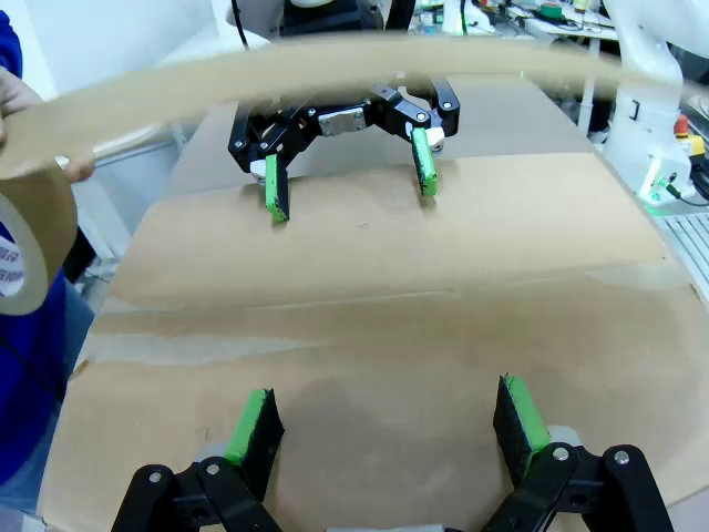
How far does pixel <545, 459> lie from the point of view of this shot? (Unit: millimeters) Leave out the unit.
86
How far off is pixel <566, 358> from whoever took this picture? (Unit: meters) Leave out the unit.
0.151
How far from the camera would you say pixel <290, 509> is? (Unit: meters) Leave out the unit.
0.125
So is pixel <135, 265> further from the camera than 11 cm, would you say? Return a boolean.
True
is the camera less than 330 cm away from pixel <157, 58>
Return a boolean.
True
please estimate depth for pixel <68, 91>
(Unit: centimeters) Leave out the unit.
127.6
